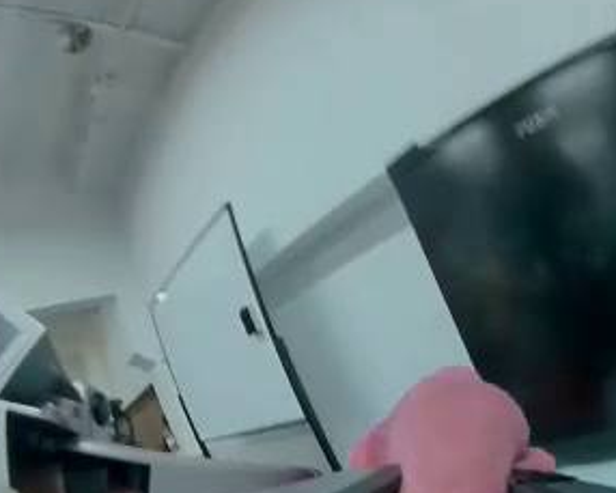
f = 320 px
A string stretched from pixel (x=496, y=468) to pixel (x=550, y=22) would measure 1.036 metres.
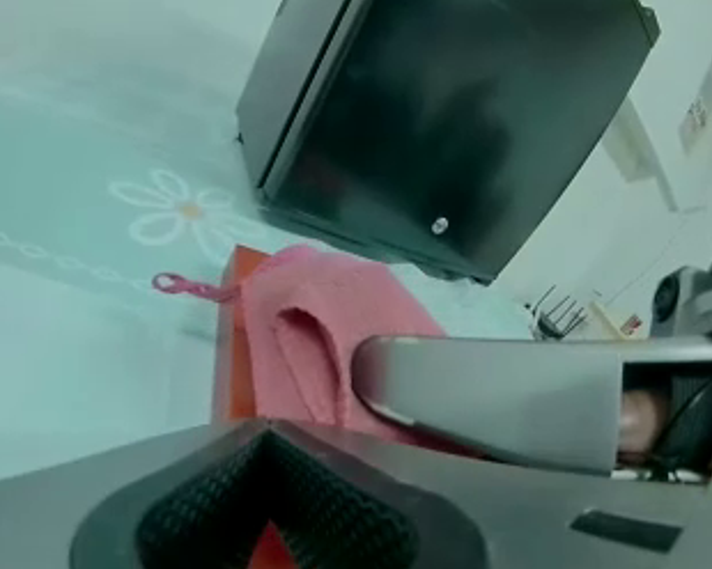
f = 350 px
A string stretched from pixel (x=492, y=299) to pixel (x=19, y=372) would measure 0.568 metres.
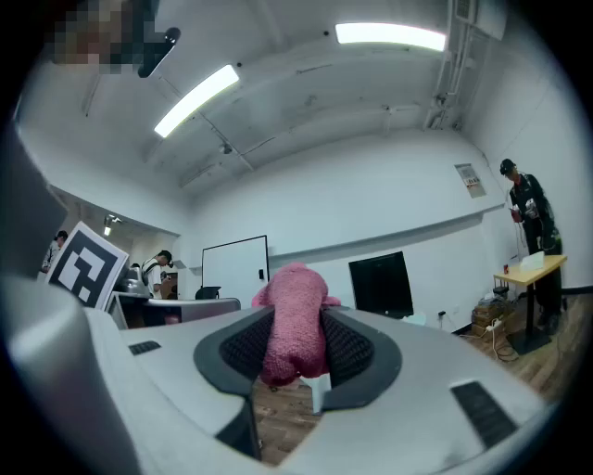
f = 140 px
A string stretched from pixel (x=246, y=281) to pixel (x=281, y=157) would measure 1.921 metres.
